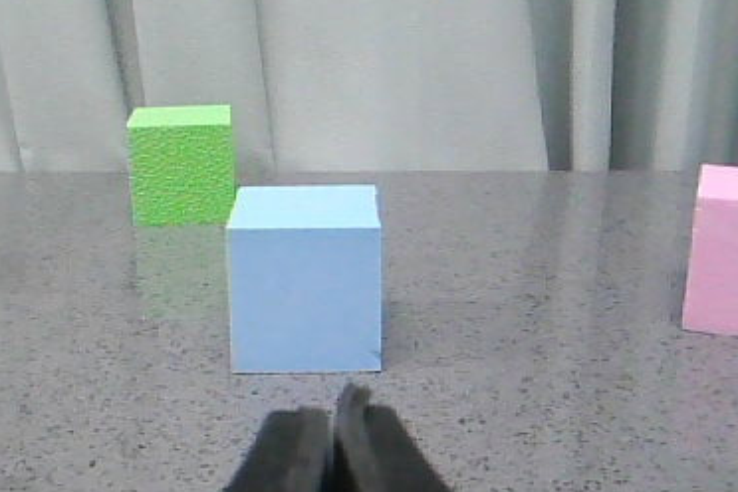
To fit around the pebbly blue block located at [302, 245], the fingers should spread 0.06 m.
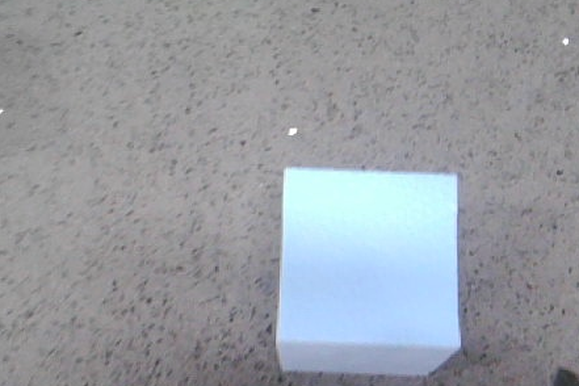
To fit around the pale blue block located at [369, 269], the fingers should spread 0.06 m.
